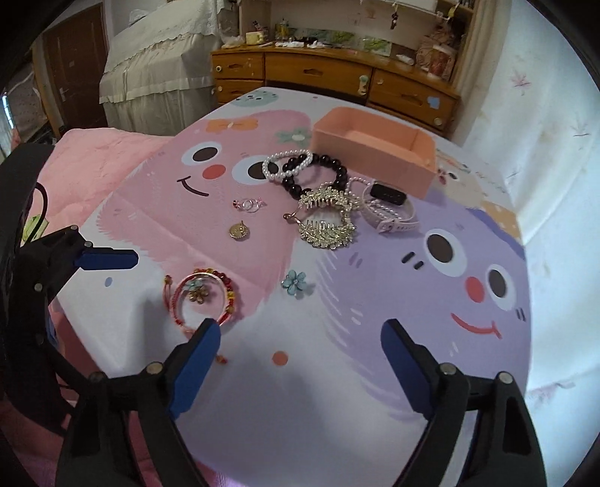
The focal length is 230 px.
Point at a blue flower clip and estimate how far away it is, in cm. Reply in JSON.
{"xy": [295, 283], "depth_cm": 20.5}
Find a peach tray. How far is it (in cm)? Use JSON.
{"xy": [375, 157], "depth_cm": 26.2}
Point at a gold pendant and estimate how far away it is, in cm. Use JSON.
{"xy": [239, 229], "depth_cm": 23.2}
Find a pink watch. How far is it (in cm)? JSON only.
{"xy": [390, 210], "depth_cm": 25.5}
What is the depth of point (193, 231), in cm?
23.1
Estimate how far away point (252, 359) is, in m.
0.169
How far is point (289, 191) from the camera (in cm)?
25.8
